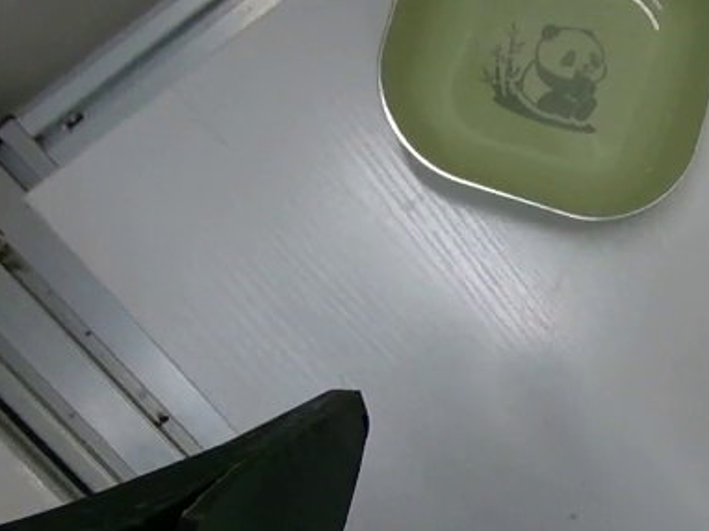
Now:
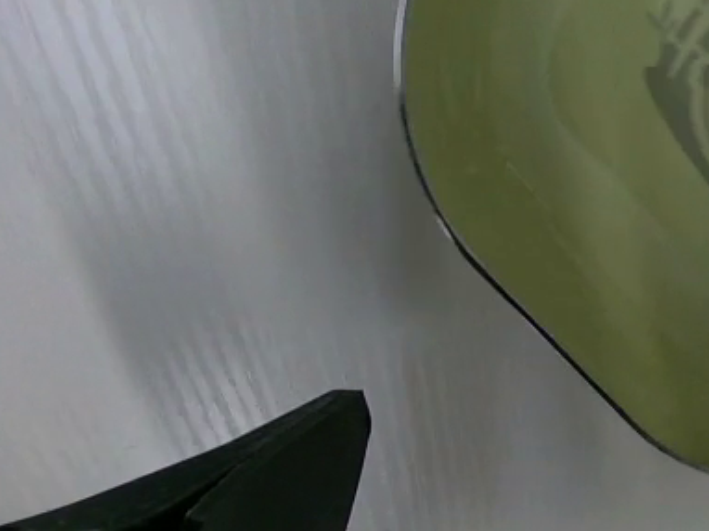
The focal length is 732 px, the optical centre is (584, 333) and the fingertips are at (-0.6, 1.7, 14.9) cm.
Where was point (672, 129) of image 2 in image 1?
[519, 113]
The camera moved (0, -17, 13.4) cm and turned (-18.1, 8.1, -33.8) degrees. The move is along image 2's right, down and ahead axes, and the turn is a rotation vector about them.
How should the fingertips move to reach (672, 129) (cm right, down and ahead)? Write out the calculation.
In image 1: (519, 113)
Lens distortion: small
With the camera's turn undone = (519, 113) rotated by (18.1, -8.1, 33.8) degrees = (633, -198)
Parallax in y = -198 - 129 = -327 px
Pixels from centre = -198 - 333 = -531 px
Depth = (focal length * move down - pixels from centre * move ahead) / parallax = (732 * (-17) - (-531) * 13.4) / (-327) = (-12444 - (-7115.4)) / (-327) = -5328.6 / (-327) = 16.3 cm
Right of the camera = (x - centre x) * depth / focal length = (672 - 584) * 16.3 / 732 = 2.0 cm
Down from the camera = (y - centre y) * depth / focal length = (129 - 333) * 16.3 / 732 = -4.5 cm
From the fingertips = (right, down, depth) - fingertips = (2.0, -4.5, 16.3) - (-0.6, 1.7, 14.9) = (2.6, -6.2, 1.4) cm
If I closed now, would that point be between the fingertips? no
